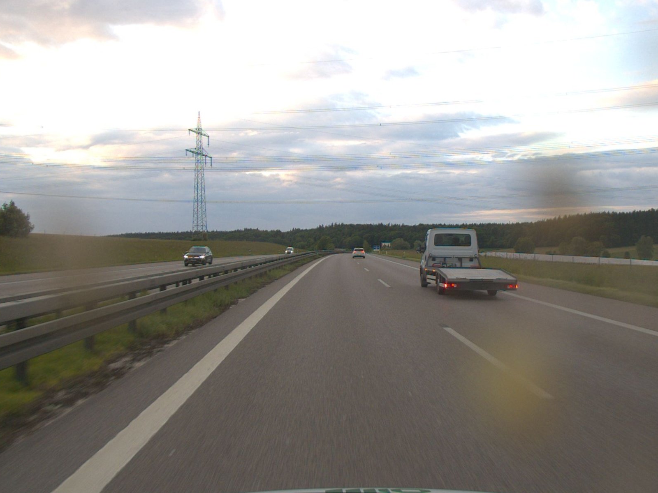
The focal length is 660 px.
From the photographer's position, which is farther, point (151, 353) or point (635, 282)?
point (635, 282)

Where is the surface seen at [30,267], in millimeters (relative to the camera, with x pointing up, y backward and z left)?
(-1337, -45124, 20072)

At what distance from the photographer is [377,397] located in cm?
676

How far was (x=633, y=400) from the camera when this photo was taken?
6647 millimetres

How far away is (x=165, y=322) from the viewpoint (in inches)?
477

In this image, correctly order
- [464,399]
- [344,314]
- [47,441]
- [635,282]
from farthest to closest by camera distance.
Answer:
[635,282]
[344,314]
[464,399]
[47,441]

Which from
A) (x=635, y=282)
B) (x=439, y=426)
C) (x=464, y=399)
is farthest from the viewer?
(x=635, y=282)

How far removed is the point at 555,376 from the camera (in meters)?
7.90

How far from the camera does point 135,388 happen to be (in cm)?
722

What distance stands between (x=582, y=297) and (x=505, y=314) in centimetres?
727

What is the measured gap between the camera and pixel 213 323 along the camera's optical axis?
13.0 meters

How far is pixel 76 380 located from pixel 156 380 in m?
0.87

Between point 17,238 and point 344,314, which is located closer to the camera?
point 344,314

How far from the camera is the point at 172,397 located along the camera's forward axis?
6.74 metres

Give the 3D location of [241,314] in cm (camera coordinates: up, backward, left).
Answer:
(-144, -1474, 193)

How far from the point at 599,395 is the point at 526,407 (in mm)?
1044

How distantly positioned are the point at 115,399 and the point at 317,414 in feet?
6.84

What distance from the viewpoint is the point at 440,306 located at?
17.3m

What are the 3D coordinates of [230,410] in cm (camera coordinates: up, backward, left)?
(-145, -618, 92)

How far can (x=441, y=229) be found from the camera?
23552mm

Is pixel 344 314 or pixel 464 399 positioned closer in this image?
pixel 464 399

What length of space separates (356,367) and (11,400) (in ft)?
13.2

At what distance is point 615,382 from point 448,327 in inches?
206
